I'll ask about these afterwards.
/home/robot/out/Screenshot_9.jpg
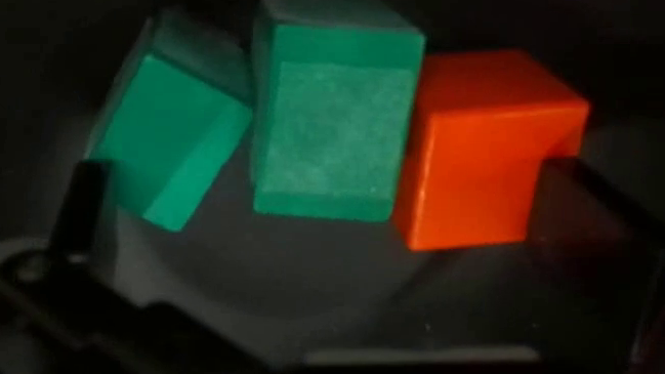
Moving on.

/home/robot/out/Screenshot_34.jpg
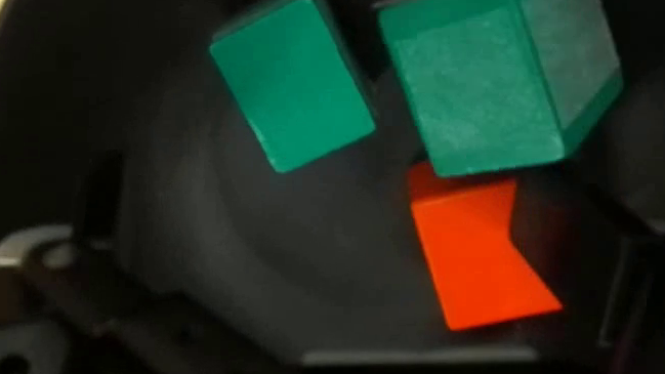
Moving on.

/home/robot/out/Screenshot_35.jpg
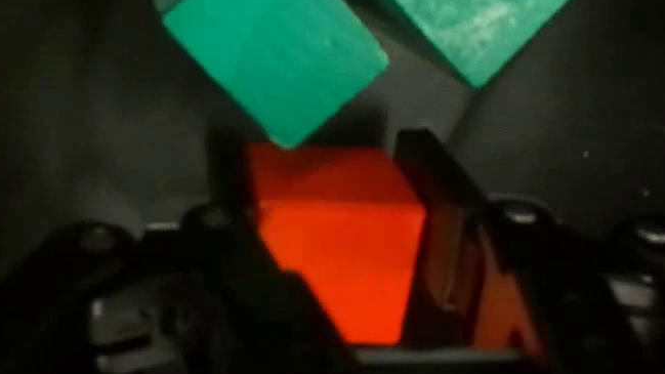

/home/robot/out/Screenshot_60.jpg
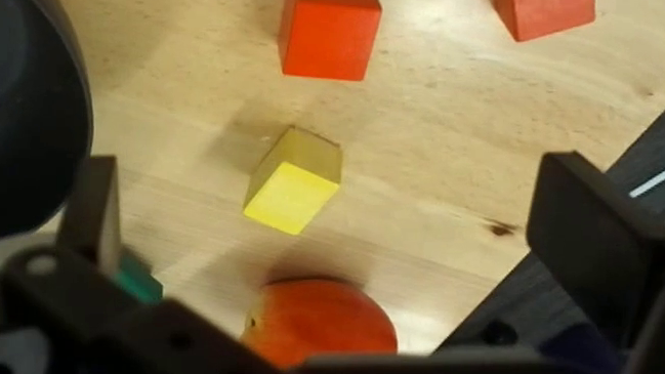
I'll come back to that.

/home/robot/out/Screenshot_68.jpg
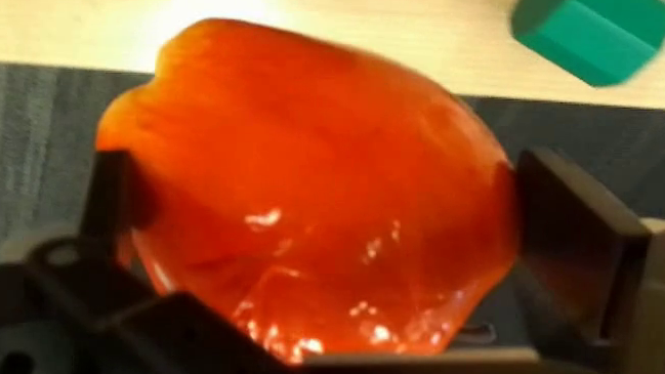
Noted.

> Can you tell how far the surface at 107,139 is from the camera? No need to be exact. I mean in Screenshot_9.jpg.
14 centimetres
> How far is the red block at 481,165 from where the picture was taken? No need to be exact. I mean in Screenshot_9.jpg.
16 centimetres
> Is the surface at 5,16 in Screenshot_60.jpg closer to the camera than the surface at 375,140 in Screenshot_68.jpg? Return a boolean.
false
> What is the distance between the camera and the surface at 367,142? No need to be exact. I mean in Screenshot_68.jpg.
14 centimetres
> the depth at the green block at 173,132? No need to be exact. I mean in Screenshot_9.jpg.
14 centimetres
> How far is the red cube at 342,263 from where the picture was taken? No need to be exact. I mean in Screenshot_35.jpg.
15 centimetres
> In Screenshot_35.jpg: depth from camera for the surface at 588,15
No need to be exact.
18 centimetres
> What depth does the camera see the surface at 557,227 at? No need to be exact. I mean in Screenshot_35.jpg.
13 centimetres
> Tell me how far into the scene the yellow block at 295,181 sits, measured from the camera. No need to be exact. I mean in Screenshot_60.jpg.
37 centimetres
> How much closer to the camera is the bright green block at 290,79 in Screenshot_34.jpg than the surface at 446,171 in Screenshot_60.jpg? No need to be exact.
24 centimetres
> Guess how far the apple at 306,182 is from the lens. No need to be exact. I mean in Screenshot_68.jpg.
14 centimetres
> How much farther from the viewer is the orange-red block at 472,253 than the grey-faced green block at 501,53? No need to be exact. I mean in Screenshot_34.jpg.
3 centimetres
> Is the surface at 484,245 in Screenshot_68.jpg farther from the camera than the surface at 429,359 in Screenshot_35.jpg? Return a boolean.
true
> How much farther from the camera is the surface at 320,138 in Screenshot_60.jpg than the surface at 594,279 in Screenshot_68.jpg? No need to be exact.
25 centimetres
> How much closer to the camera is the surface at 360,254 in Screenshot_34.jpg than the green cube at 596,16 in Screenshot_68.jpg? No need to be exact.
6 centimetres
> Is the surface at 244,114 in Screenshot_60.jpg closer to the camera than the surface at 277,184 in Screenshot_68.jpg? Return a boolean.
false
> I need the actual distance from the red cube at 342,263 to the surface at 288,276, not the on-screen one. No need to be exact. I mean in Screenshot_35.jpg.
5 centimetres
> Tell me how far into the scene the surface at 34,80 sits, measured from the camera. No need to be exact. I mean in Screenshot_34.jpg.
15 centimetres
